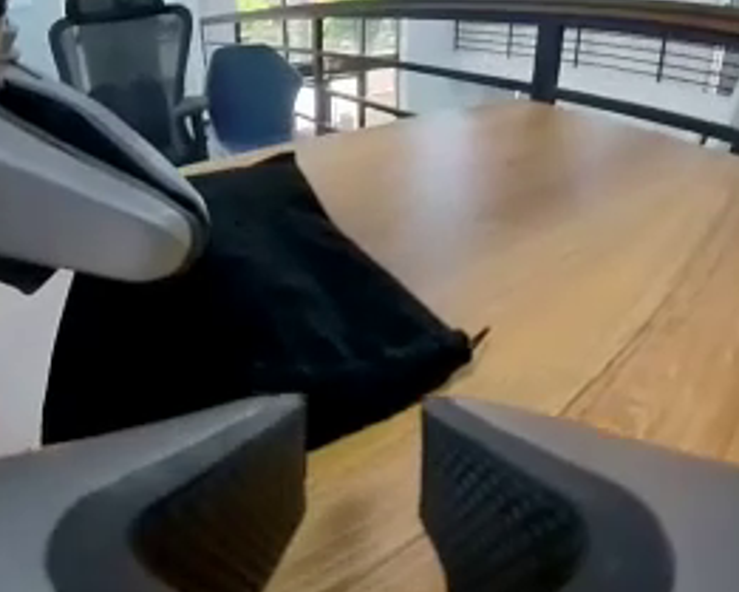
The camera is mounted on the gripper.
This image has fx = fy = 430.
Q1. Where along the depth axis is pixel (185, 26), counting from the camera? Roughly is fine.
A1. 114 centimeters.

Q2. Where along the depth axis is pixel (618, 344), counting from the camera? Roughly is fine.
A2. 27 centimeters.

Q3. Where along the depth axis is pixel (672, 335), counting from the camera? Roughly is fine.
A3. 27 centimeters.

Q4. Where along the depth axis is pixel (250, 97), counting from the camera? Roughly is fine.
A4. 154 centimeters.

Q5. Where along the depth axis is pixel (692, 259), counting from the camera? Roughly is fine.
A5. 33 centimeters.

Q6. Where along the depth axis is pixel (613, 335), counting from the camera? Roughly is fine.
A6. 27 centimeters.

